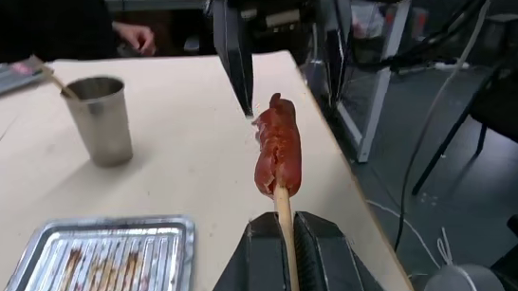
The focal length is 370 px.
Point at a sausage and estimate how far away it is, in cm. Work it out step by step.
Position in the image: (280, 161)
Edge pixels: (260, 144), (300, 144)
Span in pixels = 300 − 260 = 40 px
Real span ≈ 1.5 cm
Depth = focal length × real span / span in pixels = 370 × 1.5 / 40 = 13.9 cm
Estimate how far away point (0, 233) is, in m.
0.34
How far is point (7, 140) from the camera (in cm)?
46.6
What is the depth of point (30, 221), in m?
0.35
